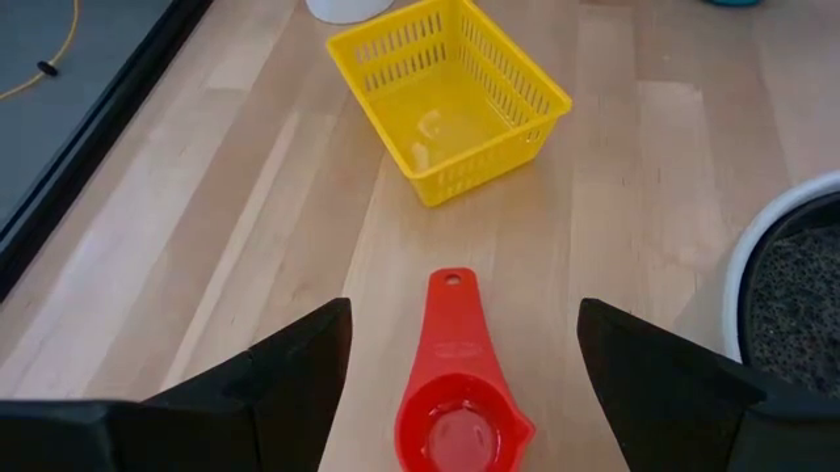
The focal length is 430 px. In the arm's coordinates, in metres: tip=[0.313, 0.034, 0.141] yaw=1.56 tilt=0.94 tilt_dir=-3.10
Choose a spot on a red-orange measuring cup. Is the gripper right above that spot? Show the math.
Red-orange measuring cup: pixel (452, 392)
Spot straight below the gripper: (464, 422)
Offset right in the picture ≈ -0.005 m
Offset up in the picture ≈ 0.013 m
Picture right, in the arm's axes = (cos(yaw), sin(yaw)) = (cos(1.56), sin(1.56)) = (0.011, 1.000)
Picture up, in the arm's axes = (-sin(yaw), cos(yaw)) = (-1.000, 0.011)
Move = offset right × picture right + offset up × picture up = -0.005 × (0.011, 1.000) + 0.013 × (-1.000, 0.011) = (-0.013, -0.005) m
New position = tip + move = (0.313, 0.034) + (-0.013, -0.005) = (0.300, 0.029) m
Distance to move = √((-0.013)² + (-0.005)²) = 0.014 m
Lined up (within 0.02 m)? 0.014 < 0.02, so yes
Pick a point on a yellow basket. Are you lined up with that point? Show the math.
Yellow basket: pixel (446, 97)
Spot straight below the gripper: (464, 422)
Offset right in the picture ≈ -0.001 m
Offset up in the picture ≈ 0.248 m
Picture right, in the arm's axes = (cos(yaw), sin(yaw)) = (cos(1.56), sin(1.56)) = (0.011, 1.000)
Picture up, in the arm's axes = (-sin(yaw), cos(yaw)) = (-1.000, 0.011)
Move = offset right × picture right + offset up × picture up = -0.001 × (0.011, 1.000) + 0.248 × (-1.000, 0.011) = (-0.248, 0.002) m
New position = tip + move = (0.313, 0.034) + (-0.248, 0.002) = (0.065, 0.036) m
Distance to move = √((-0.248)² + 0.002²) = 0.248 m
Lined up (within 0.02 m)? 0.248 ≥ 0.02, so no
